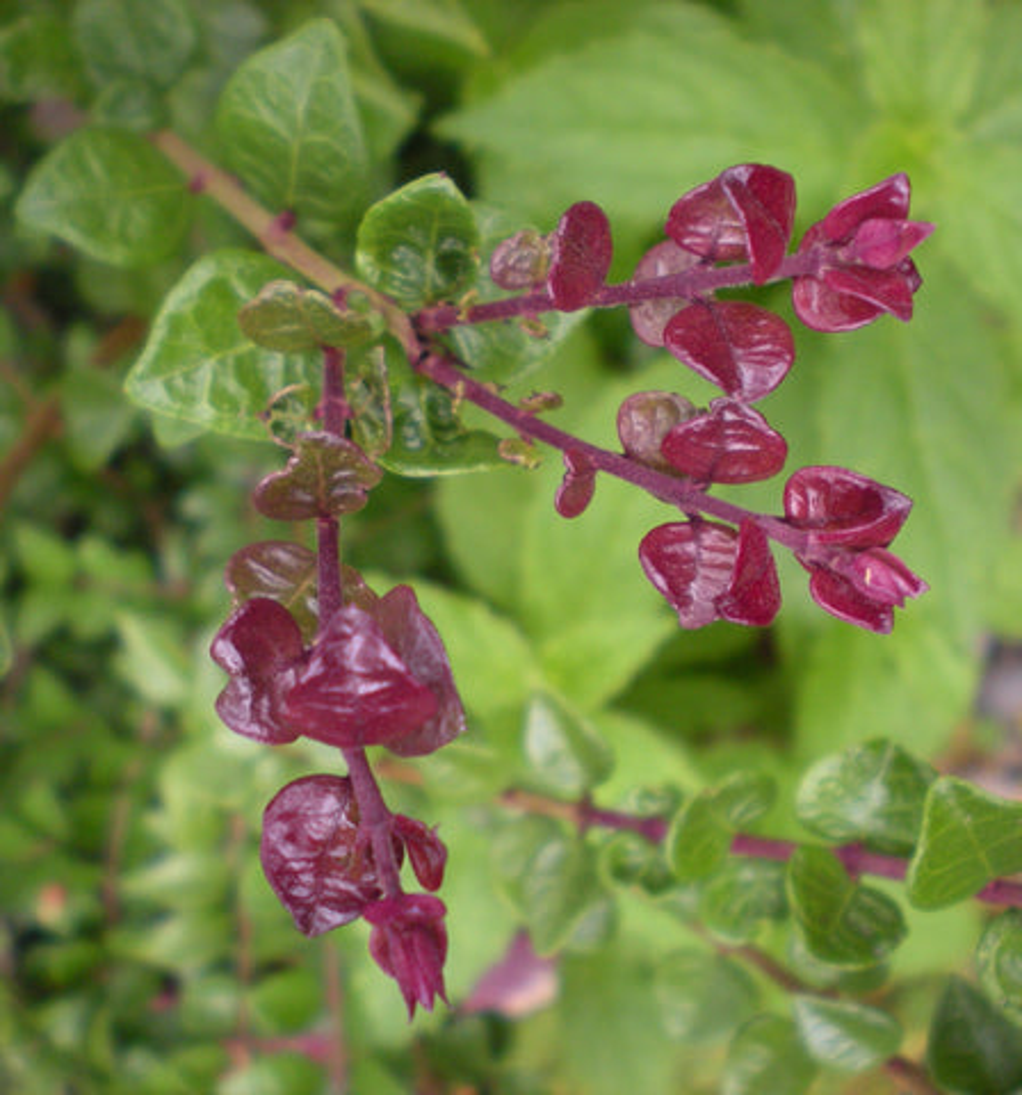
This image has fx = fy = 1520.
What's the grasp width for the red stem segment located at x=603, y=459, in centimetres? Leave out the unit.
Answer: 0.2
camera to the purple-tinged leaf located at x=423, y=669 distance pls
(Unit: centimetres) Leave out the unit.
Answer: 17.0
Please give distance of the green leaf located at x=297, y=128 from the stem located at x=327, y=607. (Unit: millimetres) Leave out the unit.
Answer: 99
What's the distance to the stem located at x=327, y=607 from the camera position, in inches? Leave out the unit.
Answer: 6.5
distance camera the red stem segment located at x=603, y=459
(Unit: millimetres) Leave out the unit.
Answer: 168
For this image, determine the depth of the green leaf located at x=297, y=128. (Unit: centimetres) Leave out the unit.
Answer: 23.4
